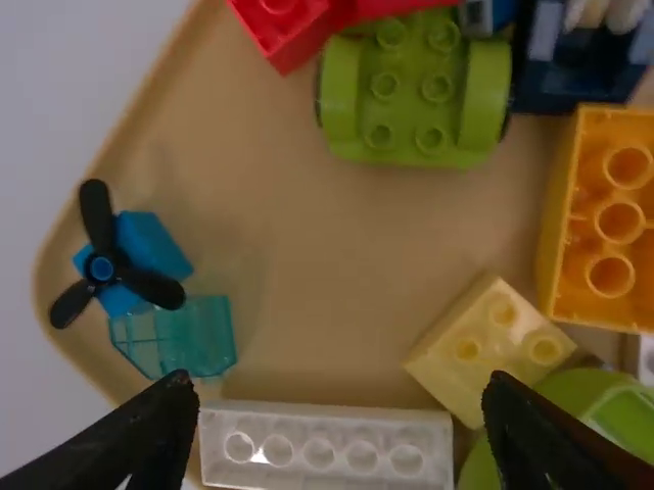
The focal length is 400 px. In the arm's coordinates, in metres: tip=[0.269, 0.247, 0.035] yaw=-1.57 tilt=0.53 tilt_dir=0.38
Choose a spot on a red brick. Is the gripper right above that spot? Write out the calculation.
Red brick: at (284, 31)
Spot straight below the gripper: (372, 341)
Gap right in the picture ≈ -0.026 m
Gap up in the picture ≈ 0.113 m
Picture right, in the arm's axes = (cos(yaw), sin(yaw)) = (cos(-1.57), sin(-1.57)) = (0.001, -1.000)
Picture up, in the arm's axes = (-sin(yaw), cos(yaw)) = (1.000, 0.001)
Move = gap right × picture right + gap up × picture up = -0.026 × (0.001, -1.000) + 0.113 × (1.000, 0.001) = (0.113, 0.026) m
Target = tip + move = (0.269, 0.247) + (0.113, 0.026) = (0.382, 0.273) m
Length of the move = √(0.113² + 0.026²) = 0.116 m
Lined up (within 0.02 m)? 0.116 ≥ 0.02, so no
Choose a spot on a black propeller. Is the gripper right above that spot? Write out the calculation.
Black propeller: at (99, 267)
Spot straight below the gripper: (372, 341)
Gap right in the picture ≈ -0.100 m
Gap up in the picture ≈ 0.030 m
Picture right, in the arm's axes = (cos(yaw), sin(yaw)) = (cos(-1.57), sin(-1.57)) = (0.001, -1.000)
Picture up, in the arm's axes = (-sin(yaw), cos(yaw)) = (1.000, 0.001)
Move = gap right × picture right + gap up × picture up = -0.100 × (0.001, -1.000) + 0.030 × (1.000, 0.001) = (0.030, 0.100) m
Target = tip + move = (0.269, 0.247) + (0.030, 0.100) = (0.299, 0.347) m
Length of the move = √(0.030² + 0.100²) = 0.104 m
Lined up (within 0.02 m)? 0.104 ≥ 0.02, so no
